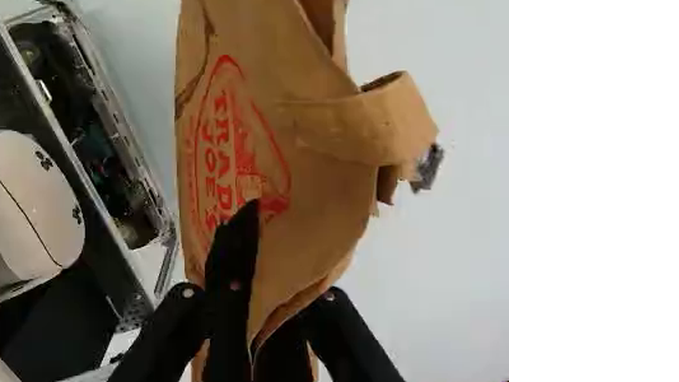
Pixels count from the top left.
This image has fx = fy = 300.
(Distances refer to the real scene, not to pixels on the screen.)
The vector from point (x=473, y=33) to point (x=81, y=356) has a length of 98.5 centimetres.
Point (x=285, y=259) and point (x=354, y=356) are 4.0 centimetres apart.
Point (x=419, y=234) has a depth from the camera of 90.6 centimetres.
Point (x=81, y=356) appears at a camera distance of 41.9 centimetres.
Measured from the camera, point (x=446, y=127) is 77.7 centimetres away.
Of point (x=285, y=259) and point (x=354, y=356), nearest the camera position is point (x=354, y=356).
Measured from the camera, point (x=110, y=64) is 64.7 centimetres away.
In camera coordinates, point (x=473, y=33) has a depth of 68.2 centimetres.
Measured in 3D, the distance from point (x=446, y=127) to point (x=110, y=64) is 83.4 centimetres.
